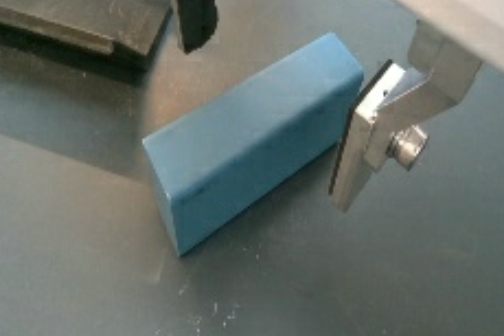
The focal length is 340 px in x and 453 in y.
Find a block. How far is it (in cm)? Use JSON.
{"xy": [209, 165], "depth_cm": 13.0}
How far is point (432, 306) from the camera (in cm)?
15.4
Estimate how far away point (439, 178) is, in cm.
18.5
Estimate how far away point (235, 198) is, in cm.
15.2
